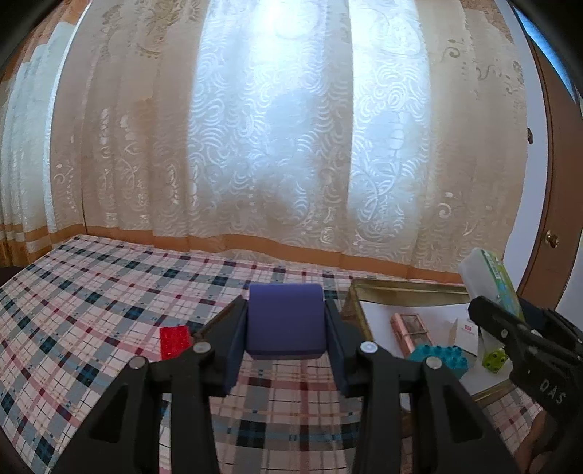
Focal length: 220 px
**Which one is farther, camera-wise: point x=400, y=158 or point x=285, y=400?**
Point x=400, y=158.

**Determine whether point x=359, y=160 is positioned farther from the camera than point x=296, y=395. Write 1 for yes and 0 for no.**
1

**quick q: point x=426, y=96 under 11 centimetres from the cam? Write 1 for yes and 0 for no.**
0

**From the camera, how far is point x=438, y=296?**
29.3 centimetres.

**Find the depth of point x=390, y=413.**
4.6 centimetres.

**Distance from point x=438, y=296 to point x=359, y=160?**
25.7 centimetres.

